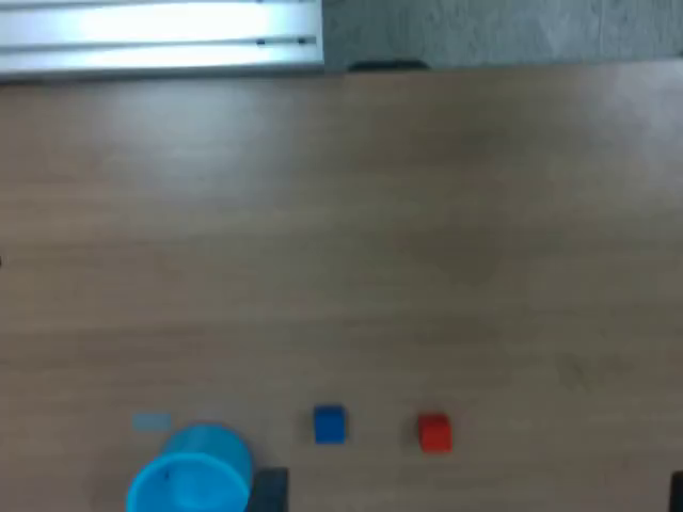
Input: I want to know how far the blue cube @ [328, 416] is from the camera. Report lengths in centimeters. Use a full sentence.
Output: In this image, the depth of the blue cube @ [328, 416] is roughly 56.3 centimeters.
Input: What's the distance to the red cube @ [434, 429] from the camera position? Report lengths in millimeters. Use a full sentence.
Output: The camera is separated from the red cube @ [434, 429] by 567 millimeters.
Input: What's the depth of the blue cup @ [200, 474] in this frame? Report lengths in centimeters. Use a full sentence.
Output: The blue cup @ [200, 474] lies at roughly 59.0 centimeters from the camera.
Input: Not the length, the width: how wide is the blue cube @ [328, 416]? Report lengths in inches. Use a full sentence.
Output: The span of the blue cube @ [328, 416] from edge to edge is 1.0 inches.
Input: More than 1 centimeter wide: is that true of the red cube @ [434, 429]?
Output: Yep
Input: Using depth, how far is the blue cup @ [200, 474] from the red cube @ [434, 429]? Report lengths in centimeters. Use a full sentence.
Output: Measured in 3D, the distance from the blue cup @ [200, 474] to the red cube @ [434, 429] is 21.4 centimeters.
